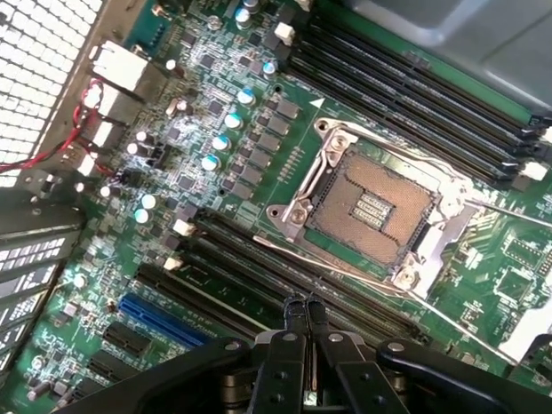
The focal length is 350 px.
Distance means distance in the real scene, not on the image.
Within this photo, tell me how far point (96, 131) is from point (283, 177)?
0.343ft

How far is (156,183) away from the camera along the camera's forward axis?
0.20 meters

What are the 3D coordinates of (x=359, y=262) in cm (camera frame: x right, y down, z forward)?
(4.8, 3.2, 19.8)

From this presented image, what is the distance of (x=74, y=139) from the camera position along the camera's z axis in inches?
7.45

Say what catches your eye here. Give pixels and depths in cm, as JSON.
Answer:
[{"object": "processor socket", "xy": [372, 203], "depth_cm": 19.7}]

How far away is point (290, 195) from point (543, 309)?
127 mm

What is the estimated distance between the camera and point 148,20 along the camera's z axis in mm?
192

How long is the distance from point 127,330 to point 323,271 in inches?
4.76

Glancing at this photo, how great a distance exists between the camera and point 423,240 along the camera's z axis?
7.61 inches

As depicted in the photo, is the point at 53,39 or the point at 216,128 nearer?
the point at 53,39

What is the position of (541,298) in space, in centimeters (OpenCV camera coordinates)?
(15.1, 5.2, 19.5)

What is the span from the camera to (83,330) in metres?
0.21

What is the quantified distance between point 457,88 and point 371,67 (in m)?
0.05

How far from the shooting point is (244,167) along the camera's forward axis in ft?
0.66

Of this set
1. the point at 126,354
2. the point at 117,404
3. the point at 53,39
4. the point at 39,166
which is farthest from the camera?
the point at 126,354

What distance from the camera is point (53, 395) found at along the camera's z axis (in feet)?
0.70

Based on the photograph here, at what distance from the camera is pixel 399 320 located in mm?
193

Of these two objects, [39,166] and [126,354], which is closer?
[39,166]
